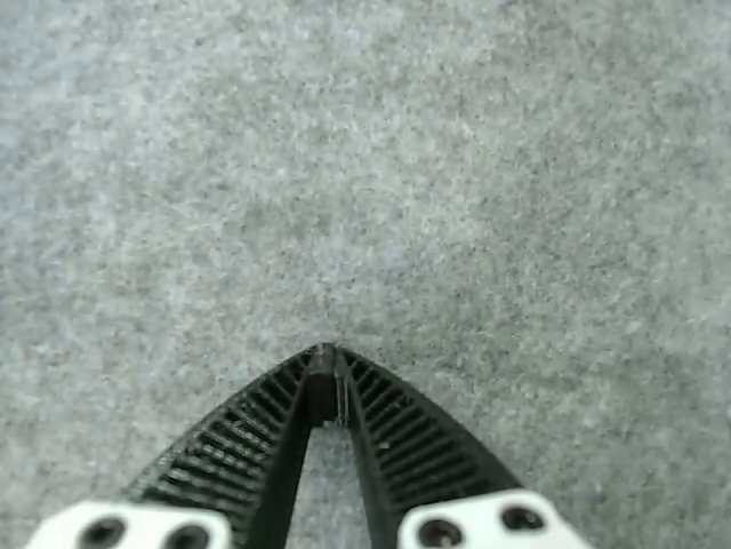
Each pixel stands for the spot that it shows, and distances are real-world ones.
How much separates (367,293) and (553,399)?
2.10 inches

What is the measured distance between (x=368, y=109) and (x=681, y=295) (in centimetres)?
9.3

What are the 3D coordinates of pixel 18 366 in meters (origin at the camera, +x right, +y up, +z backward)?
(-0.080, -0.023, -0.125)

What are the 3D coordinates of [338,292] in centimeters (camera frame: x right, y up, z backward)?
(-0.4, -0.5, -13.0)

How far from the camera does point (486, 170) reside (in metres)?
0.135

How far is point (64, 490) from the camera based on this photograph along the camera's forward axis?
12.4 cm

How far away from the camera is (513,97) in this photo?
13.7 cm

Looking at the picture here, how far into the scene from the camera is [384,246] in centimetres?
13.2

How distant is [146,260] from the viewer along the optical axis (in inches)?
5.05

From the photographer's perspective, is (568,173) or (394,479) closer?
(394,479)

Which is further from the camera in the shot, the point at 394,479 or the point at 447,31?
the point at 447,31

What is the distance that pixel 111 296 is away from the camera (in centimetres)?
12.7

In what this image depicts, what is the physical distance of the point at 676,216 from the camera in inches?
5.33

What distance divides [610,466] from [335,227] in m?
0.091

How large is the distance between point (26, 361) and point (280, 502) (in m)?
0.076

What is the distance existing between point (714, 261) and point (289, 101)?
117 mm

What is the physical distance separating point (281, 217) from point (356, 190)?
0.067 feet

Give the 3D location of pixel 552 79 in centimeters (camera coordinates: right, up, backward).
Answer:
(5.2, 5.0, -13.7)

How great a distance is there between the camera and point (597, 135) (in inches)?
5.37

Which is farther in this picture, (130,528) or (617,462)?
(617,462)

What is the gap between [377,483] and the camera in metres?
0.084
